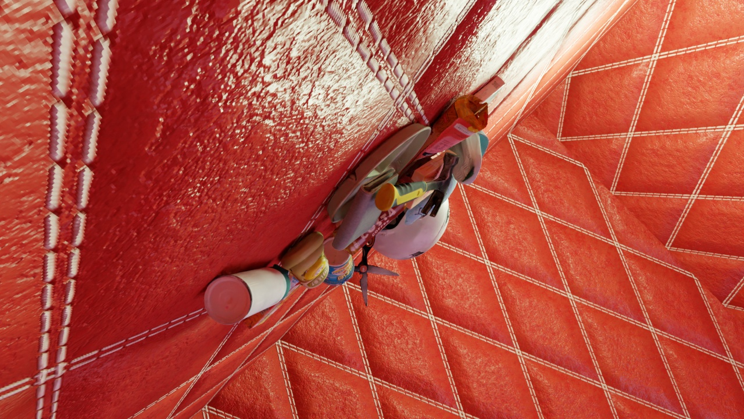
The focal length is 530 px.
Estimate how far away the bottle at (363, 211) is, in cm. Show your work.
Endpoints: (382, 183), (342, 250)
Real span ≈ 14.2 cm
Span in the image = √((382 - 342)² + (250 - 183)²) = 78 px
Depth = focal length × real span / span in the image = 530 × 14.2 / 78 = 96.5 cm
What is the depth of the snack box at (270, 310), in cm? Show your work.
Endpoints: (247, 327), (298, 283)
Real span ≈ 16.3 cm
Span in the image = √((298 - 247)² + (327 - 283)²) = 67 px
Depth = focal length × real span / span in the image = 530 × 16.3 / 67 = 128.9 cm
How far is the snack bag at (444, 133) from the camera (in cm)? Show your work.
Endpoints: (411, 160), (488, 116)
Real span ≈ 17.4 cm
Span in the image = √((488 - 411)² + (160 - 116)²) = 89 px
Depth = focal length × real span / span in the image = 530 × 17.4 / 89 = 103.6 cm
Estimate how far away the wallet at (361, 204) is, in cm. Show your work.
Endpoints: (386, 170), (343, 250)
Real span ≈ 14.8 cm
Span in the image = √((386 - 343)² + (250 - 170)²) = 91 px
Depth = focal length × real span / span in the image = 530 × 14.8 / 91 = 86.2 cm
